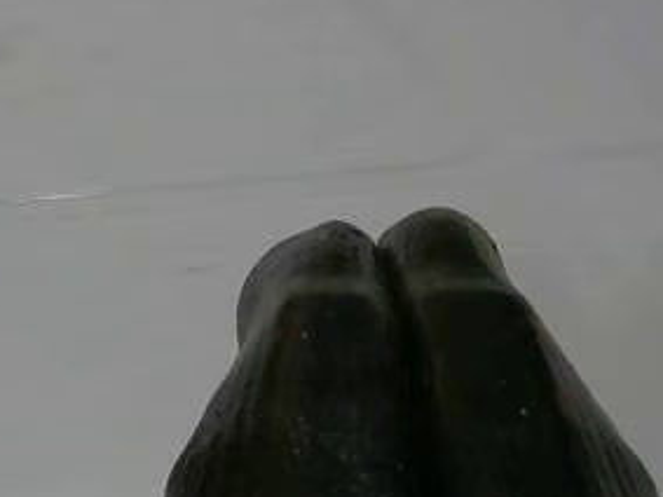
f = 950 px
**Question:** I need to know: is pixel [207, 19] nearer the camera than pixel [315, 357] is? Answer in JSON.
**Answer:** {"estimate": false}

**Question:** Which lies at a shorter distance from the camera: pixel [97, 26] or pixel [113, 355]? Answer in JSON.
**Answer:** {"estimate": "pixel [113, 355]"}

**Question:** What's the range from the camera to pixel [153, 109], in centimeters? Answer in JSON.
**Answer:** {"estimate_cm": 16.1}

